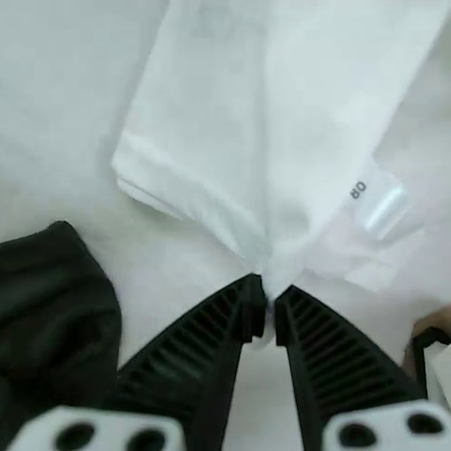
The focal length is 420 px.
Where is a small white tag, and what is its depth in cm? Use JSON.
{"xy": [380, 202], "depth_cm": 20.8}
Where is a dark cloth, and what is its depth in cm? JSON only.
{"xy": [54, 309], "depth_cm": 22.0}
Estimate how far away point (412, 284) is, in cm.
23.4
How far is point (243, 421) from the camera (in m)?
0.275
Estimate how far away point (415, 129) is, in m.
0.197
